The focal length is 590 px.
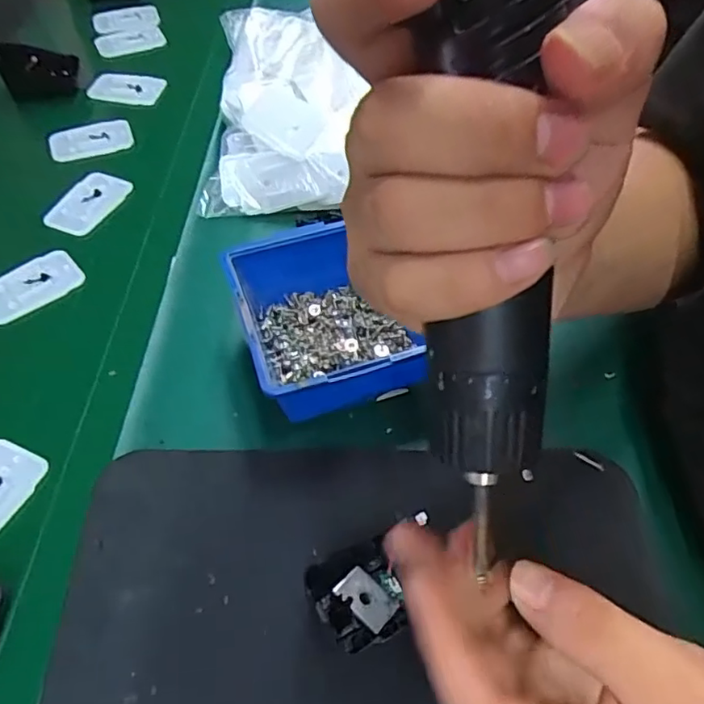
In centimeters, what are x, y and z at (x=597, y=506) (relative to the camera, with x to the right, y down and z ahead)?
(13.7, 8.6, 32.8)

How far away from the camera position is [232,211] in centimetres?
45.5

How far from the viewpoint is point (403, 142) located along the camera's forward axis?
13.4 cm

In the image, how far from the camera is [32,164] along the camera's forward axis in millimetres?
575

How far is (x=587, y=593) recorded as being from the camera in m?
0.190

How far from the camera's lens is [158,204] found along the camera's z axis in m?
0.502

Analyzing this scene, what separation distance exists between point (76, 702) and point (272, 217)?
331 millimetres

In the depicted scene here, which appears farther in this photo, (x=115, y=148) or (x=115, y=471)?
(x=115, y=148)

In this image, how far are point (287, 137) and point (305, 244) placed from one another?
5.17 inches

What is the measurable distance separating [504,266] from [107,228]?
412 mm

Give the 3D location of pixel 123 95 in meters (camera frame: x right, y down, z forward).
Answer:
(-0.217, -0.244, 0.560)

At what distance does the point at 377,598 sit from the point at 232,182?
12.60 inches

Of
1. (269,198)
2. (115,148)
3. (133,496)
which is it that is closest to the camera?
(133,496)

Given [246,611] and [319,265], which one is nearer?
[246,611]

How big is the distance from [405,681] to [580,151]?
25.1 cm

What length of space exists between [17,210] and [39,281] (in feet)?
0.734

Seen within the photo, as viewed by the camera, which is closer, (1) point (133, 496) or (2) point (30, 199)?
(1) point (133, 496)

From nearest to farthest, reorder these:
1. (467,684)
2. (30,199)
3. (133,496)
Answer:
(467,684) < (133,496) < (30,199)

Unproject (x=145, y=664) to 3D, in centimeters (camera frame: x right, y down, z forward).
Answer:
(-9.6, 14.6, 27.5)

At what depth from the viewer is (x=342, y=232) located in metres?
0.373

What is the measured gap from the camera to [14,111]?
556 mm

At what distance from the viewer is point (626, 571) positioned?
310 millimetres

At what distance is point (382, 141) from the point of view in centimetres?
13.7
